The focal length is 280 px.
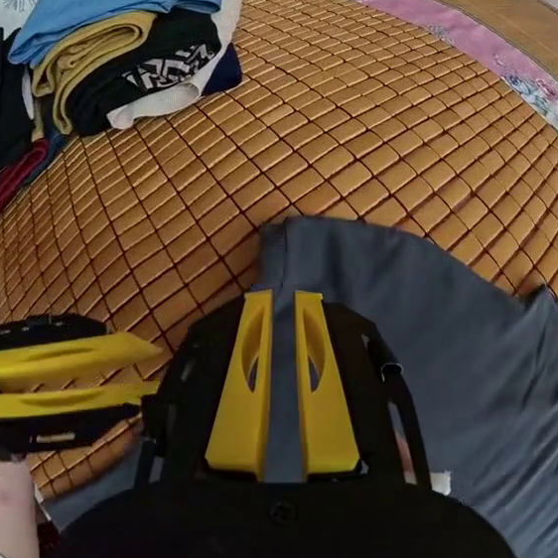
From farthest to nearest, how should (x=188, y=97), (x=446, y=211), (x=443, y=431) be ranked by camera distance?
(x=188, y=97) > (x=446, y=211) > (x=443, y=431)

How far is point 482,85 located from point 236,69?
0.29m

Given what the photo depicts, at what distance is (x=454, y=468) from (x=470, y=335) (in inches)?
3.82

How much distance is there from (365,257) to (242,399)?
0.495 feet

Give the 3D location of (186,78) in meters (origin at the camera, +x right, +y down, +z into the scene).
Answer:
(-0.093, -0.199, 0.230)

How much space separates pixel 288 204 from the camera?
0.22 metres

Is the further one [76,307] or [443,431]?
[76,307]

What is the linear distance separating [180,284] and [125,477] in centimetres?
16.5

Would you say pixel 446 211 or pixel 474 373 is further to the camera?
pixel 446 211

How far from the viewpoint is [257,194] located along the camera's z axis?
0.730 feet

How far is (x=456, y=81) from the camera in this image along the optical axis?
242 mm

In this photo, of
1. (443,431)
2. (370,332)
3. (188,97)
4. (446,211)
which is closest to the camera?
(370,332)

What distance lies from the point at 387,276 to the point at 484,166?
154 mm

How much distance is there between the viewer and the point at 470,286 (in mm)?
177

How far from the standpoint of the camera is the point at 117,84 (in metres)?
0.22

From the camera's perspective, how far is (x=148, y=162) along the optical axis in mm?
255

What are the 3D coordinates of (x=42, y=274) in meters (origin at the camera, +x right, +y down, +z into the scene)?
(-0.257, -0.008, 0.239)

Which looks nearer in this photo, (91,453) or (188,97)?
(91,453)

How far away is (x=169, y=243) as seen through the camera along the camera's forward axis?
22.4cm

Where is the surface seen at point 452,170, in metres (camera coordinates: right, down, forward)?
(0.152, -0.098, 0.208)

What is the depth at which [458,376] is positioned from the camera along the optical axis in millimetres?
163

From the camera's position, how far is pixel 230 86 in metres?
0.27

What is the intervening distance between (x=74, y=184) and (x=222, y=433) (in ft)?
1.11
